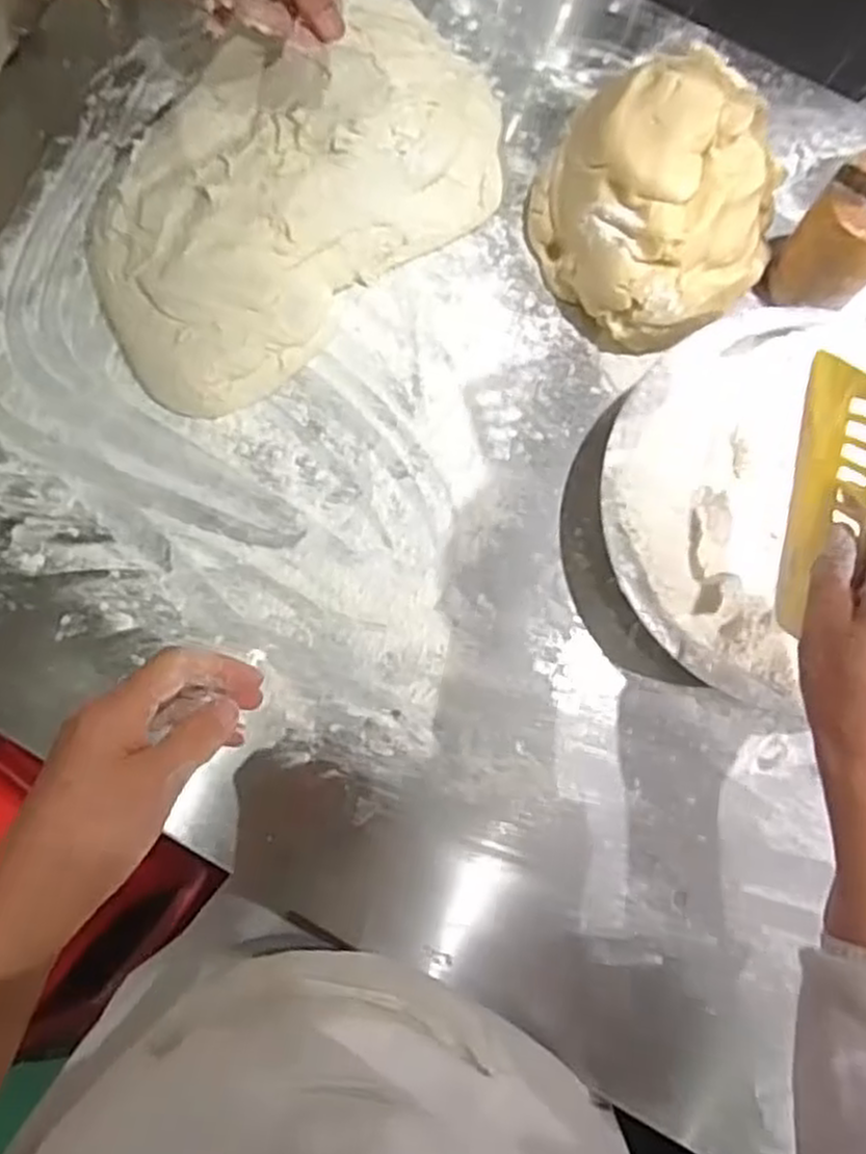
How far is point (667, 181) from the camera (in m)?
0.55
